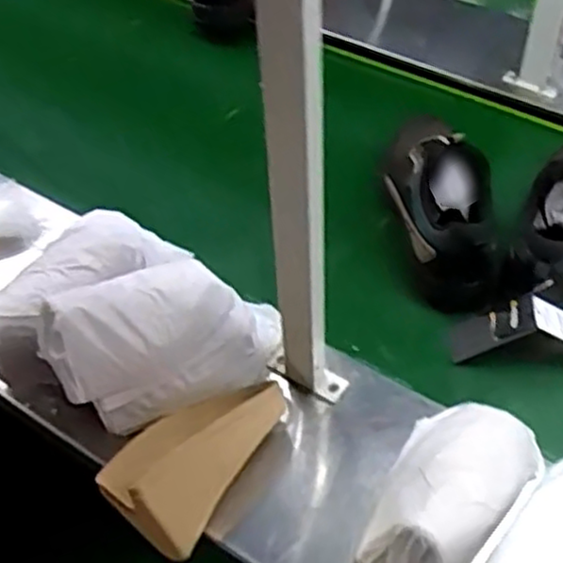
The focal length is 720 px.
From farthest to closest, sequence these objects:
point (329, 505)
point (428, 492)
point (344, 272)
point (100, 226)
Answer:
1. point (344, 272)
2. point (100, 226)
3. point (329, 505)
4. point (428, 492)

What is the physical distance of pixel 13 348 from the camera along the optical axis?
71.2cm

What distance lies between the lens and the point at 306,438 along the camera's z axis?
2.469 feet

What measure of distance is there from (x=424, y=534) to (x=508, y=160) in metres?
0.575

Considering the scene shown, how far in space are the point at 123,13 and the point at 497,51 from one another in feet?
2.377

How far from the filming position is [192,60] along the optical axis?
4.293 feet

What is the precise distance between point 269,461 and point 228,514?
2.52 inches

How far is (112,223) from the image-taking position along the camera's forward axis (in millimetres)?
794

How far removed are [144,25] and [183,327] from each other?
34.25 inches

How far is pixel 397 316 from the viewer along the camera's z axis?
2.869 feet

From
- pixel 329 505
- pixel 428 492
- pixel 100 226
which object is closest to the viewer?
pixel 428 492

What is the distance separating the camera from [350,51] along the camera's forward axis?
113.1 centimetres

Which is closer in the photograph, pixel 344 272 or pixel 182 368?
pixel 182 368

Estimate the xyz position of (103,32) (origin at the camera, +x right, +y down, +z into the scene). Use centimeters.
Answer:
(-34.5, -48.4, 141.1)

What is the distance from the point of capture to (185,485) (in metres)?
0.654

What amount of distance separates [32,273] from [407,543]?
0.443 meters

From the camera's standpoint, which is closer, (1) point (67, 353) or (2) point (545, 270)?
(1) point (67, 353)

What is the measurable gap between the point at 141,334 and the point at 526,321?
0.406 m

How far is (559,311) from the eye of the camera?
80.6 centimetres

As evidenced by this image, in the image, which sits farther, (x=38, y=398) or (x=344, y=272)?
(x=344, y=272)

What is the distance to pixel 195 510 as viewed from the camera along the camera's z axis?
0.661 metres

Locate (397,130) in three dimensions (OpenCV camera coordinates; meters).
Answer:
(0.164, -0.213, 0.999)

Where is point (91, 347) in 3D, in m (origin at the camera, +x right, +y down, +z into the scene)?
(-0.169, 0.058, 0.680)
